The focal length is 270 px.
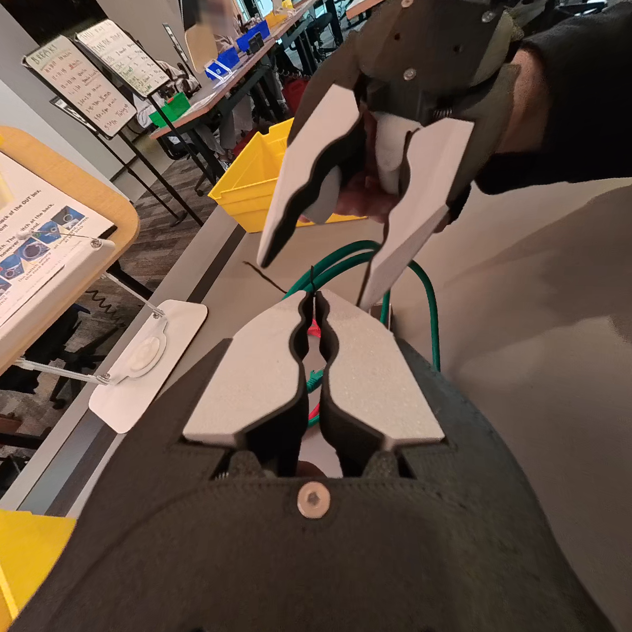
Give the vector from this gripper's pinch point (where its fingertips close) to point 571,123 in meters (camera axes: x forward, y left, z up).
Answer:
(0.032, -0.168, 0.116)

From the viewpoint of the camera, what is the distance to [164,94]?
215.0cm

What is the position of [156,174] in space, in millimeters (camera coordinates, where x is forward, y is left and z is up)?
(1474, 887, 786)

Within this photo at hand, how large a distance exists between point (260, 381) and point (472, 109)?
0.15 meters

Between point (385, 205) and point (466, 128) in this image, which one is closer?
point (466, 128)

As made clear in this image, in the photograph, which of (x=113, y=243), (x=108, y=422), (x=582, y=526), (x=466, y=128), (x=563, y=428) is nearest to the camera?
(x=466, y=128)

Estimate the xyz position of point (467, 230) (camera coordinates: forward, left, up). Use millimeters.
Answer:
(325, -186, 105)

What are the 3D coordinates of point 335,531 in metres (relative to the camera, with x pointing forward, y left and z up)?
(0.045, -0.003, -0.037)

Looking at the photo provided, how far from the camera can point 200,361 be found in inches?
3.33

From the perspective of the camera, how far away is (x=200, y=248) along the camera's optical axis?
0.61m

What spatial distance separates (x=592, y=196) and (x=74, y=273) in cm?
59.3

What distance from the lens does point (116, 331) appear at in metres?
2.10

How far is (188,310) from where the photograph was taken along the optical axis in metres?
0.49

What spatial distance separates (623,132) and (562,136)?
3.4 centimetres

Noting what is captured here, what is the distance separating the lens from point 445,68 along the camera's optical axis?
0.12 meters

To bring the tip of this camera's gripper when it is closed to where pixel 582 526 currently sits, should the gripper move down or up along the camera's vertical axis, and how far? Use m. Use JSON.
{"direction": "down", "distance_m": 0.142}

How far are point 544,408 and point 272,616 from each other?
0.25 meters

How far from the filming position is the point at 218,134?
2611 mm

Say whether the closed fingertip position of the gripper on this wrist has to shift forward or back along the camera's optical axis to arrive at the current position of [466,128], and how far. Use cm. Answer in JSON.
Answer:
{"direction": "back", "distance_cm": 2.0}

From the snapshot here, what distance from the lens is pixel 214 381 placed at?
77 millimetres

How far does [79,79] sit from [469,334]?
1.81m

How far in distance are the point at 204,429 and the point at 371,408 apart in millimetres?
42

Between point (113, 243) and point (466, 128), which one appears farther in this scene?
point (113, 243)

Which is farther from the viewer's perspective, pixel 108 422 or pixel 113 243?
pixel 108 422

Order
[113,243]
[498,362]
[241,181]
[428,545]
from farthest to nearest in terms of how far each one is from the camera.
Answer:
[241,181], [113,243], [498,362], [428,545]

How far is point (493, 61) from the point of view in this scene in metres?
0.12

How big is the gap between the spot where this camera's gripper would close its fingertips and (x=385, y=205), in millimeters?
96
